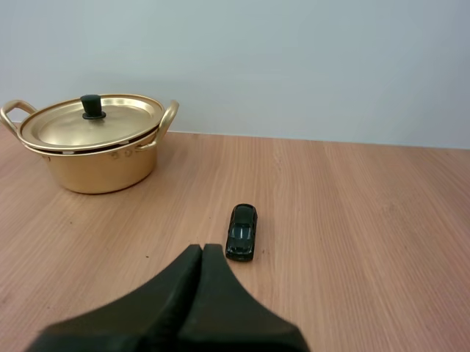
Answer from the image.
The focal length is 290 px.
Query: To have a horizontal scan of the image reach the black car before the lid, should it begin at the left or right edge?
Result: right
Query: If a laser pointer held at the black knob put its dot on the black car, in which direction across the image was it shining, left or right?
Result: right
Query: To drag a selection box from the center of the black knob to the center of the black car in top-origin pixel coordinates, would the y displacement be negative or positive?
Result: positive
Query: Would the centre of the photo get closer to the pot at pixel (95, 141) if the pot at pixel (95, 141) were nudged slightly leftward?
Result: no
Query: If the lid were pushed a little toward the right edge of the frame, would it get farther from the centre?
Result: no
